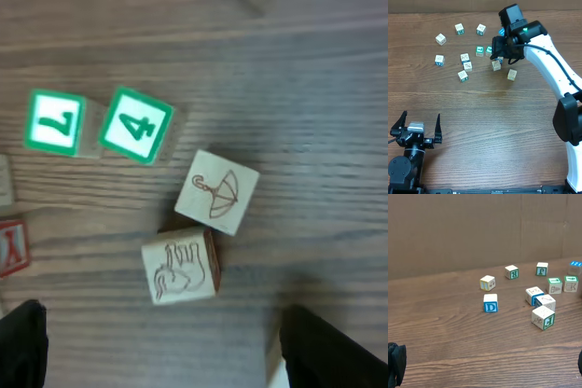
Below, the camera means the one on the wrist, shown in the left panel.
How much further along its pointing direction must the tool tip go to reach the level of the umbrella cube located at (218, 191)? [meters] approx. 0.069 m
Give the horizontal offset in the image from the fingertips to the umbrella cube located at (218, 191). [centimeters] right by 2.0 cm
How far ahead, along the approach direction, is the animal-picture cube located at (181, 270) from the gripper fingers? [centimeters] approx. 5.9 cm
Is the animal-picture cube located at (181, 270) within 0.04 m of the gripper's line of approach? yes
